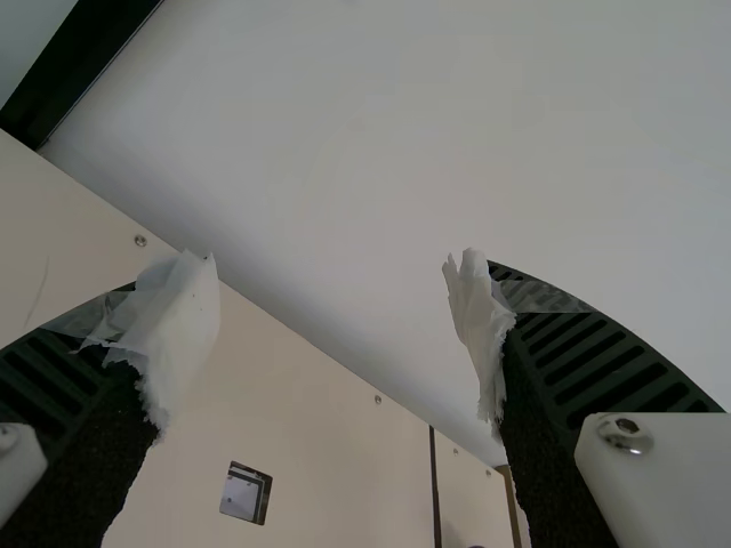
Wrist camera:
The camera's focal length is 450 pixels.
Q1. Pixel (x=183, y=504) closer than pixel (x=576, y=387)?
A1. No.

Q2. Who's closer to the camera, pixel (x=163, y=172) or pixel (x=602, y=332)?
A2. Pixel (x=602, y=332).

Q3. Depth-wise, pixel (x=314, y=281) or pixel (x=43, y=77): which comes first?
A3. Pixel (x=43, y=77).

